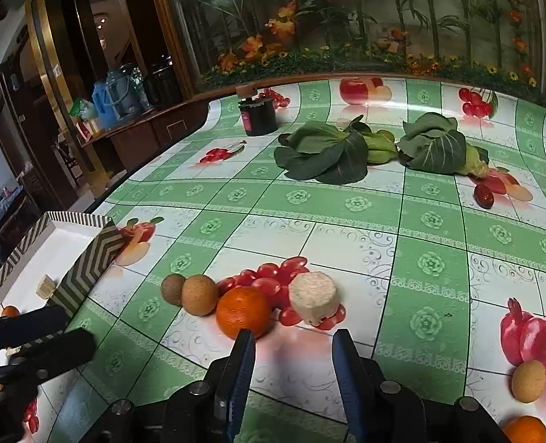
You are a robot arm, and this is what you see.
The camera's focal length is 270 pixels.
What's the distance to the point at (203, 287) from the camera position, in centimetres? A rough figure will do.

17 centimetres, roughly.

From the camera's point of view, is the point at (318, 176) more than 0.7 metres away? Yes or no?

No

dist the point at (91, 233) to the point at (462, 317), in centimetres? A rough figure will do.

It comes to 40 centimetres.

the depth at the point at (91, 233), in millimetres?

Its depth is about 294 millimetres.

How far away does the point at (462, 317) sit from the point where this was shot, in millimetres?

128 millimetres or so.

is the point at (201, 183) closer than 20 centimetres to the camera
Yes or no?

No

